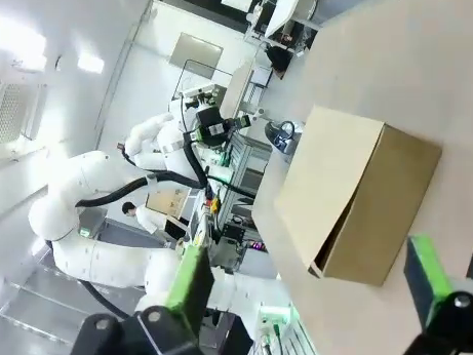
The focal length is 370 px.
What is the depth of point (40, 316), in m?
2.682
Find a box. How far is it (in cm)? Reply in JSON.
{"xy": [348, 200], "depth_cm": 39.0}
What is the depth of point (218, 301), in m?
0.852
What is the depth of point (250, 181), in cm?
273.1
